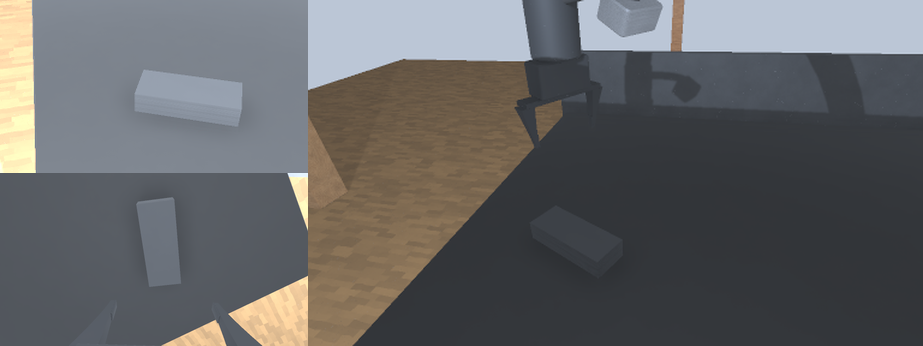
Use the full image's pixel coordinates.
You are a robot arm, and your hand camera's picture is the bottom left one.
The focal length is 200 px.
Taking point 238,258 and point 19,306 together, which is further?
point 19,306

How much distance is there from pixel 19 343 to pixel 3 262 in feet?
0.659

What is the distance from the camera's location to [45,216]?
325 mm

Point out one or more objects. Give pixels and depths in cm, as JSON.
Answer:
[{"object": "block", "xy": [159, 241], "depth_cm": 30.7}]

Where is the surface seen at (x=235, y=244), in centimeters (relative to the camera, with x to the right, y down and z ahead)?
(14.2, -2.6, 34.2)

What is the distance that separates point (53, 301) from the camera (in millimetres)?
393

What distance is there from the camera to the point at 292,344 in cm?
154.6

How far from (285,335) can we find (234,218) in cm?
162.0

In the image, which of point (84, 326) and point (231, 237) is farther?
point (84, 326)

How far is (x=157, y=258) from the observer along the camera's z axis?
319mm

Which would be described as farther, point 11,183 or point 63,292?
point 63,292

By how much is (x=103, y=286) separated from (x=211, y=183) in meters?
0.262

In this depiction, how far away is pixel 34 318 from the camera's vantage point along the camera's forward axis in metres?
0.410

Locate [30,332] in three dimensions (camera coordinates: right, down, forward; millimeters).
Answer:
(-268, 158, 426)

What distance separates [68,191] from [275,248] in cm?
36.1

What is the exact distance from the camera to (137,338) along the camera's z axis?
0.431 m

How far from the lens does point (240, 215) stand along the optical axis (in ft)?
1.056

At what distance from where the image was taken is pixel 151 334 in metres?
0.426
